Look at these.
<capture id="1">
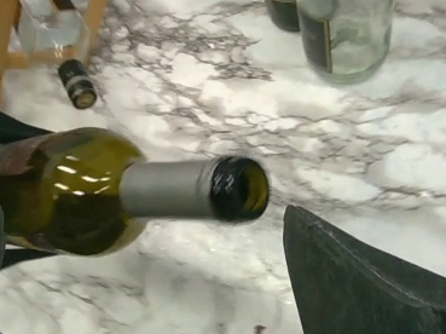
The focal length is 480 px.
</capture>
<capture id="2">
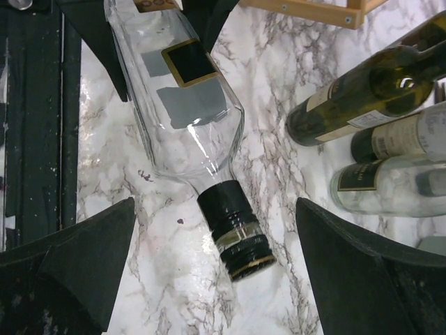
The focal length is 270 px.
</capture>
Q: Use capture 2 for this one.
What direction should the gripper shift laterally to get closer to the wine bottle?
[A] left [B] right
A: [B]
